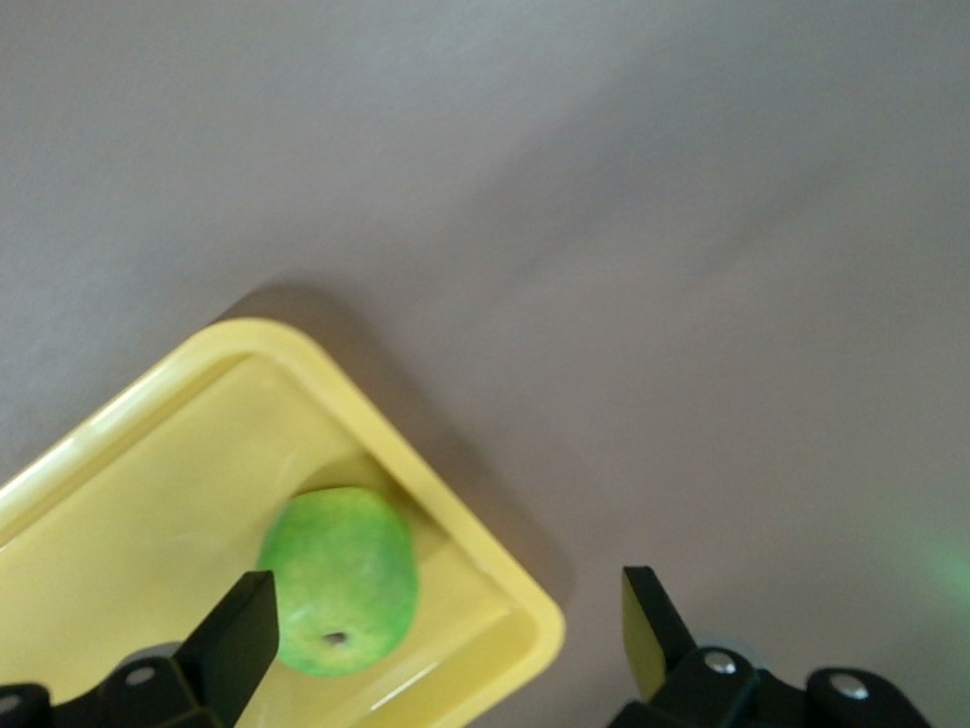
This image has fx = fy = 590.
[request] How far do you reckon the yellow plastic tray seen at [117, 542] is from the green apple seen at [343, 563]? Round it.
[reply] Around 13 centimeters, point to point.
